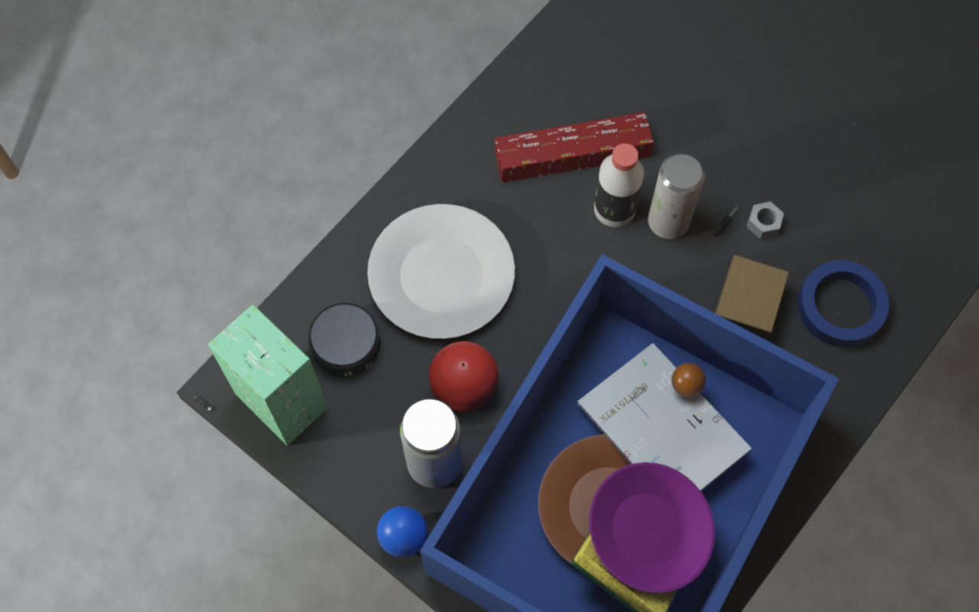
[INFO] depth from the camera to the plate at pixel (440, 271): 1.64 m
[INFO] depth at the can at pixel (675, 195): 1.55 m
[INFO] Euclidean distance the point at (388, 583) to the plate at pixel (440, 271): 0.90 m
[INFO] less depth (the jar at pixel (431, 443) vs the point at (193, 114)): the jar at pixel (431, 443)
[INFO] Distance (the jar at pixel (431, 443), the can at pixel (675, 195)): 0.42 m
